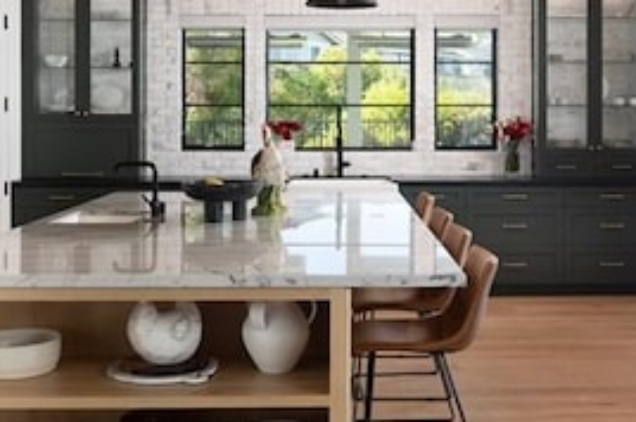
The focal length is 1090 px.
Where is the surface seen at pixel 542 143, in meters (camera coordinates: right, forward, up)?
(1.71, 8.23, 0.52)

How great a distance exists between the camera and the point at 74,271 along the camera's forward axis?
326cm

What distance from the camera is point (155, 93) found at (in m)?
8.58

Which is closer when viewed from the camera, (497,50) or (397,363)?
(397,363)

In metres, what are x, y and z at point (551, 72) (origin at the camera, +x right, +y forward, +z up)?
(1.79, 8.22, 1.06)

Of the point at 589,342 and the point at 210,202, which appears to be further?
the point at 589,342

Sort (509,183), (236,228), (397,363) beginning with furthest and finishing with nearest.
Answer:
(509,183)
(397,363)
(236,228)

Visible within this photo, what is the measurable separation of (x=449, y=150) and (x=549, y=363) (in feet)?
9.95

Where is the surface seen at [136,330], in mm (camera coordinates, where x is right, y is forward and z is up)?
(-564, 3458, -368)

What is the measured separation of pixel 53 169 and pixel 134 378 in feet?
16.6

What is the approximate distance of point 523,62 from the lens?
8512mm

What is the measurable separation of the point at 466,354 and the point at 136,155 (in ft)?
10.7

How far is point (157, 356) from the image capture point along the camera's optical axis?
11.3ft

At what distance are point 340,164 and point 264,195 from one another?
3297 mm

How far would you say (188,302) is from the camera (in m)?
3.51

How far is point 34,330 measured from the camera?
371cm

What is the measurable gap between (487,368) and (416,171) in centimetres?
303

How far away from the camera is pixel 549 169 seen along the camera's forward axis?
8.23m

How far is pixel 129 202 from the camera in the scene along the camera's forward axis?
5454 millimetres

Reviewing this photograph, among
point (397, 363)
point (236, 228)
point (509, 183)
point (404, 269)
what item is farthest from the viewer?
point (509, 183)

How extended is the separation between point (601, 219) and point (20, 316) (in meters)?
5.29

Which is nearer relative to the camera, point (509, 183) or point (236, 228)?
point (236, 228)

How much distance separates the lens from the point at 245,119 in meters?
8.64
